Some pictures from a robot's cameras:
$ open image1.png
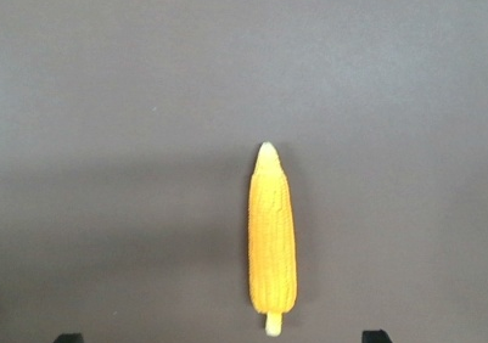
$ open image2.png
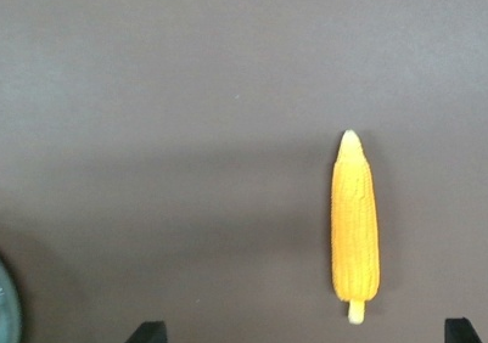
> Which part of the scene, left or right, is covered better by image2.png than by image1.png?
left
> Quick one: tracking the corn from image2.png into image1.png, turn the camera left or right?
left
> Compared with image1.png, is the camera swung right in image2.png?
no
